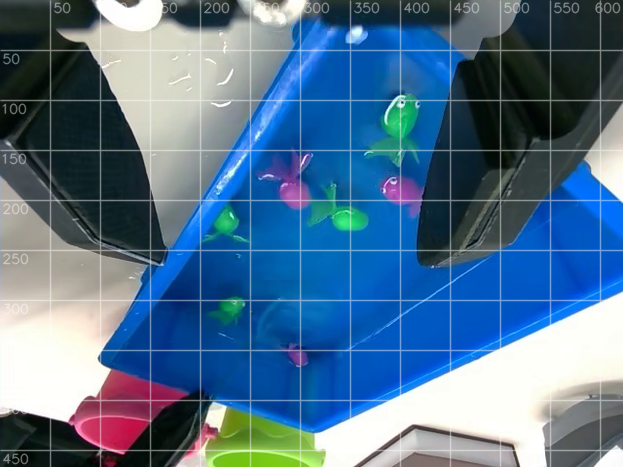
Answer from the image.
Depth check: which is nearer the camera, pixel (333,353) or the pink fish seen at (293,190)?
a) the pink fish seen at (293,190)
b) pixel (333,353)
a
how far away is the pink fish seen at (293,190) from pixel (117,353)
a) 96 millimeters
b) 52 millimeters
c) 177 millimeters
c
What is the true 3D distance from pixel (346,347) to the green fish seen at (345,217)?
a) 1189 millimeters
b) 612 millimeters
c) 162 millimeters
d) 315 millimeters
c
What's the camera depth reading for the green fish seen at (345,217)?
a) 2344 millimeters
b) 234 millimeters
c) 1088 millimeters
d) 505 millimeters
b
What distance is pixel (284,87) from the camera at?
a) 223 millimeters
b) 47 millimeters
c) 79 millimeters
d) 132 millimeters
d
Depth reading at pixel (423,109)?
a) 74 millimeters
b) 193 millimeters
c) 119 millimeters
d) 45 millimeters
b
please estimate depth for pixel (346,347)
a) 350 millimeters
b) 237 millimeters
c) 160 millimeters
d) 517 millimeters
a
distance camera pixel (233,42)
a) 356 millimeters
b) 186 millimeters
b
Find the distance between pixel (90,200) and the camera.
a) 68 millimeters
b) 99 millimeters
a
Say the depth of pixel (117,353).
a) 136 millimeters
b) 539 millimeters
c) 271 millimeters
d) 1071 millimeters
c
